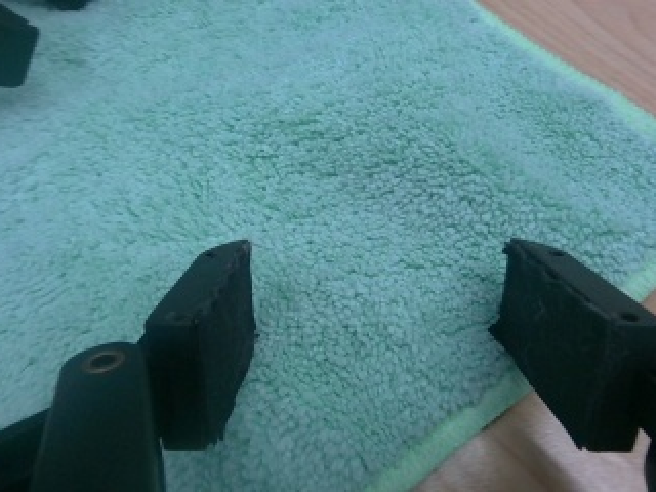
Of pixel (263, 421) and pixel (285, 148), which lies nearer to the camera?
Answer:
pixel (263, 421)
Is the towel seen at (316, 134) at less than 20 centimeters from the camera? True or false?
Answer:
true
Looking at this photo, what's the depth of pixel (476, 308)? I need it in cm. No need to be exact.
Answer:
9 centimeters
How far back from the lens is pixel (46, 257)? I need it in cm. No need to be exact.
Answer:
11 centimeters
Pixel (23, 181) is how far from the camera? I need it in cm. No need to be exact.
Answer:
12 centimeters
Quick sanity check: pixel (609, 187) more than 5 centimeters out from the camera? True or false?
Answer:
true
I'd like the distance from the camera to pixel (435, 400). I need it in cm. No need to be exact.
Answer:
9 centimeters
